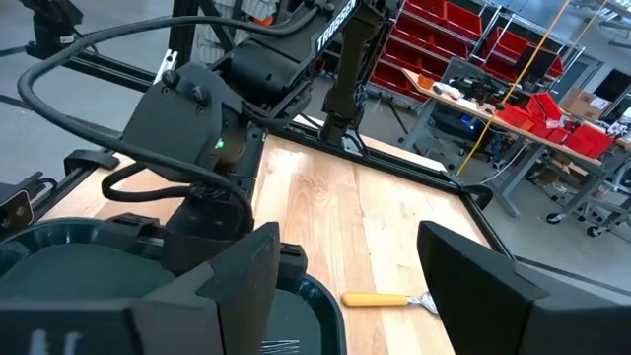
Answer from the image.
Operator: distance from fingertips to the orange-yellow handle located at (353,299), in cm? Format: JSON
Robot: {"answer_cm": 32}
